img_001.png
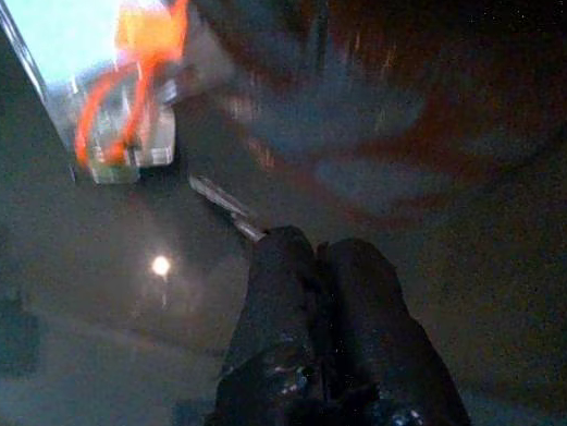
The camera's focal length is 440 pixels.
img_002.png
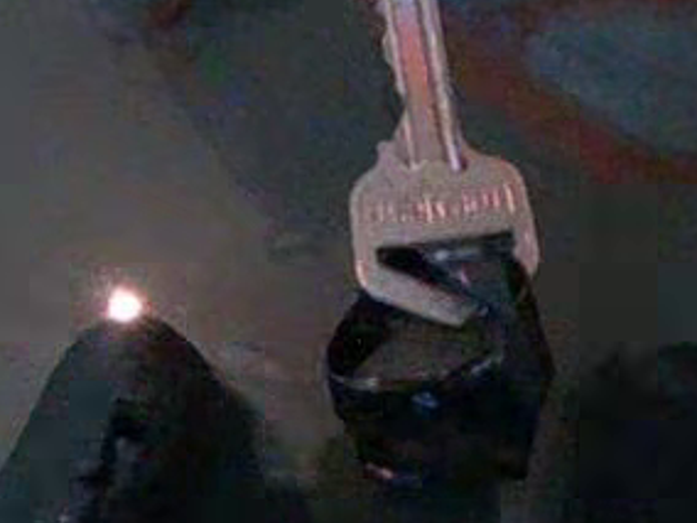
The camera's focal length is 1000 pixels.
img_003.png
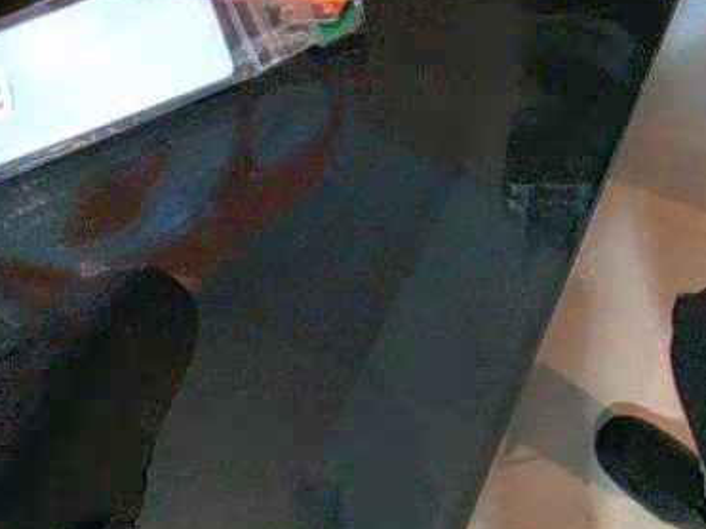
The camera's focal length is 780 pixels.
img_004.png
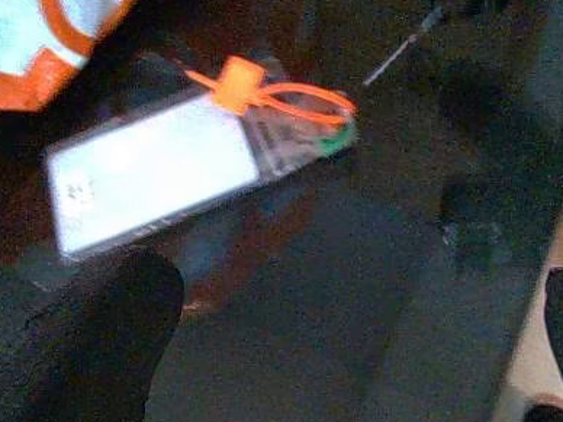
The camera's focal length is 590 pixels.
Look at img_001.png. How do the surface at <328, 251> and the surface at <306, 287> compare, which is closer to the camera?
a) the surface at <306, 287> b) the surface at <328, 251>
a) the surface at <306, 287>
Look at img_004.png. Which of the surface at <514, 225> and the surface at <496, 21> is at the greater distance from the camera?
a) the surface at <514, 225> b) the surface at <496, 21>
b) the surface at <496, 21>
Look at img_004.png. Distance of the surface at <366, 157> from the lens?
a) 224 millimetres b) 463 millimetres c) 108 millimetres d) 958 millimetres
a) 224 millimetres
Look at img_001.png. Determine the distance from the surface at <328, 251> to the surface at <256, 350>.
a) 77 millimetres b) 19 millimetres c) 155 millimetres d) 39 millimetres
d) 39 millimetres
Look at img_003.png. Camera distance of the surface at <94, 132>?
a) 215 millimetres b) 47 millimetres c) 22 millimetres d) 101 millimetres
a) 215 millimetres
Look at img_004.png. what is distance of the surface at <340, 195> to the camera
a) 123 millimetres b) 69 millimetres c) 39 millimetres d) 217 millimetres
d) 217 millimetres
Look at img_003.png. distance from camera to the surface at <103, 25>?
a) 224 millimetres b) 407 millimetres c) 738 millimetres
a) 224 millimetres
